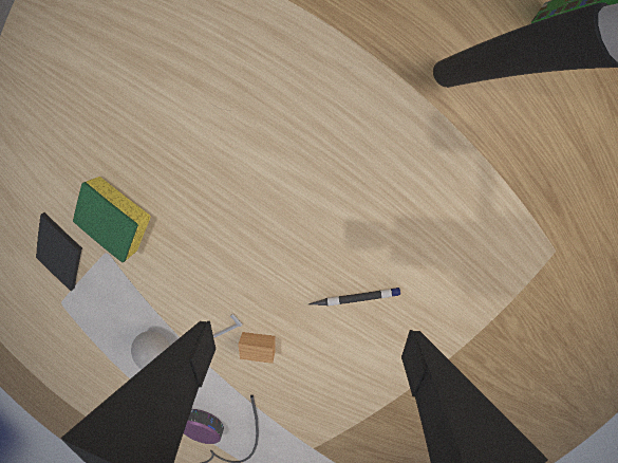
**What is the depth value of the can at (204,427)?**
41.5 centimetres

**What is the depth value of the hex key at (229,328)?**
35.5 centimetres

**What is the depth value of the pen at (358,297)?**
32.1 centimetres

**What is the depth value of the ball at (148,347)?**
32.9 centimetres

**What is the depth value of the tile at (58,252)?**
32.6 centimetres

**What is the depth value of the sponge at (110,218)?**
27.4 centimetres

